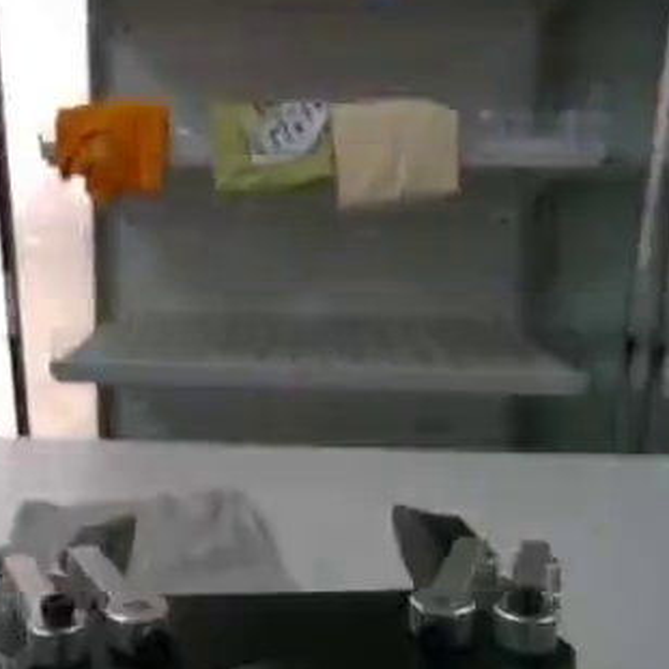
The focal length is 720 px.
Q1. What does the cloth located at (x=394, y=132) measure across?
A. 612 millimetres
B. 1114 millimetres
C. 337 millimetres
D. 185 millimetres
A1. D

